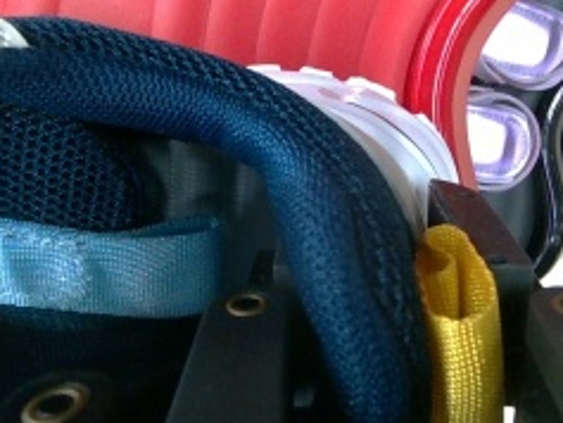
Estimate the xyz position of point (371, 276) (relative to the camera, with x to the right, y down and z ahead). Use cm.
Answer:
(1.3, 0.9, 7.3)

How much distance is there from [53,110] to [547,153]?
32.4 centimetres

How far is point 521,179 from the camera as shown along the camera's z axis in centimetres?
33.1

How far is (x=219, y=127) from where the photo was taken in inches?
3.29

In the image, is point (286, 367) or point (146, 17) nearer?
point (286, 367)

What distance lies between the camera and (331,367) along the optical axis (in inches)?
2.78

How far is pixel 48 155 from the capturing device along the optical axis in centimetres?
9.2

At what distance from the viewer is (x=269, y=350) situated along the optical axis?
0.218 ft

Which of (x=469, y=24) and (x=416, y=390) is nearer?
(x=416, y=390)

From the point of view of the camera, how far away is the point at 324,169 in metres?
0.078

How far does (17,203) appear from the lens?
0.094m

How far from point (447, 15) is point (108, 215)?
0.128 metres

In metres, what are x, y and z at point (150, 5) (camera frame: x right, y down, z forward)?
(-0.046, -0.074, 0.187)

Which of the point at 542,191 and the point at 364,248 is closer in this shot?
the point at 364,248

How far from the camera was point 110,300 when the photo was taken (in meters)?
0.100

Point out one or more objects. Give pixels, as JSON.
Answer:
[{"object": "navy mesh sneaker", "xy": [127, 141]}]

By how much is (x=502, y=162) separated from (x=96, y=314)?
29.7 cm

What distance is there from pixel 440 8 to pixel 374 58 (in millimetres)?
27
